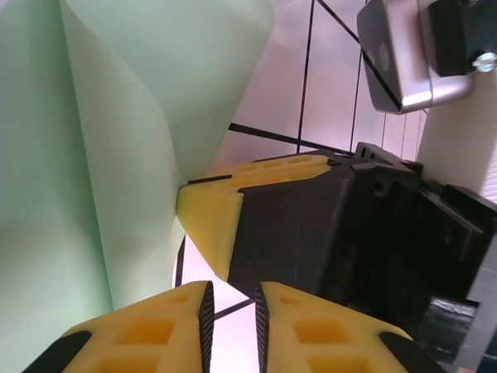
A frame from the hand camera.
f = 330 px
| fingertip-to-paper at column 166, row 50 lateral offset (inches; positive means left) | +1.1 |
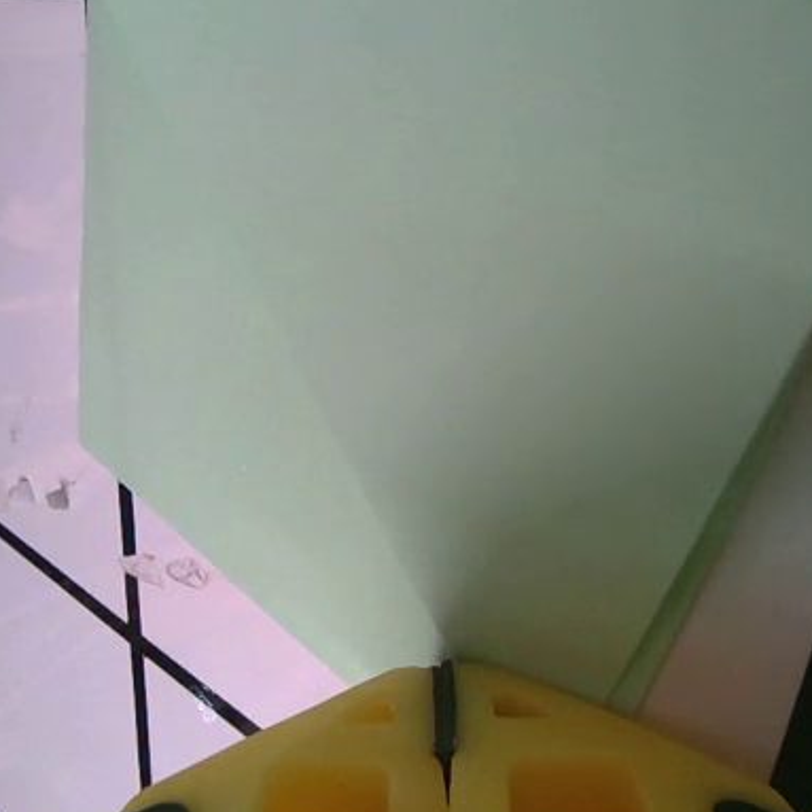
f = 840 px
| fingertip-to-mint-green paper at column 482, row 185 lateral offset (inches; count left as positive) | -0.1 |
